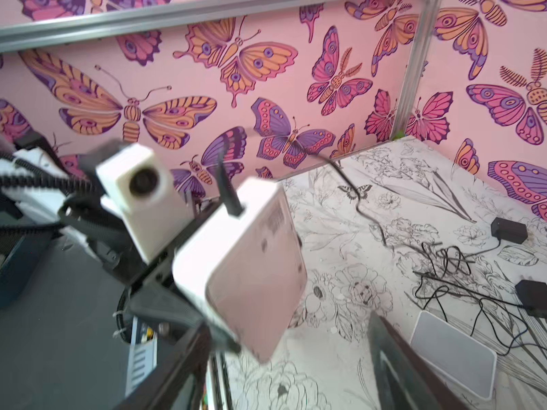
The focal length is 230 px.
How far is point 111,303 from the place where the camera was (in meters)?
0.47

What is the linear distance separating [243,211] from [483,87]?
712 mm

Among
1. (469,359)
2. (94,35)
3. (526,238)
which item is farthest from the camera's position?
(526,238)

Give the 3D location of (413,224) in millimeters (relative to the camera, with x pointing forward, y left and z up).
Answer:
(506, -319, -41)

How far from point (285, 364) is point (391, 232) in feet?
1.08

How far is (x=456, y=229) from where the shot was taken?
0.48m

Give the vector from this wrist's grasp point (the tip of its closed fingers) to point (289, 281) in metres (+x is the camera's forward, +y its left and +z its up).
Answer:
(0.064, -0.006, -0.001)

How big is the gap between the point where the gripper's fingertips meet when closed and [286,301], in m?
0.07

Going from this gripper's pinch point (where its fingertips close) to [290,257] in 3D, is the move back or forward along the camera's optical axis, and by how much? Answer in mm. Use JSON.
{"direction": "forward", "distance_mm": 60}

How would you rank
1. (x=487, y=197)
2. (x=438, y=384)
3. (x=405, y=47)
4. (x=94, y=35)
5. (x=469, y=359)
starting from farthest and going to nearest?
1. (x=405, y=47)
2. (x=487, y=197)
3. (x=94, y=35)
4. (x=469, y=359)
5. (x=438, y=384)

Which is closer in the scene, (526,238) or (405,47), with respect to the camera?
(526,238)

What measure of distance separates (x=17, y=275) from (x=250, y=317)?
0.62 m

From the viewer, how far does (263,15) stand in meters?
0.49

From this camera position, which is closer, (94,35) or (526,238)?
(94,35)

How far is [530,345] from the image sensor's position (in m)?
0.33

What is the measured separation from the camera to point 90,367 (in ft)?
1.32

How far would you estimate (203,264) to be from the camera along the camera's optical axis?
10.5 cm

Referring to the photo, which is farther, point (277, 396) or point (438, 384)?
point (277, 396)

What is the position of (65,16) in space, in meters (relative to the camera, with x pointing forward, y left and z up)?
(0.410, 0.352, 0.301)

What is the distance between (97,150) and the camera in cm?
15.7

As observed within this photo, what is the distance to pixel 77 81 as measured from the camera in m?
0.47

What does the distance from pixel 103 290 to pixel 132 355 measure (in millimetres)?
157

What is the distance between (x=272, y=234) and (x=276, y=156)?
599 millimetres

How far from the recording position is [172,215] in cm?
19.0

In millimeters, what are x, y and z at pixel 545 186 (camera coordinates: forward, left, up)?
(463, -590, 38)

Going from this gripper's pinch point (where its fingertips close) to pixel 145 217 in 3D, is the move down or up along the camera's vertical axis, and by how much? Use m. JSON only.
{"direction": "up", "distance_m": 0.041}

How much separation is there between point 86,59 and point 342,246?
60.5 cm
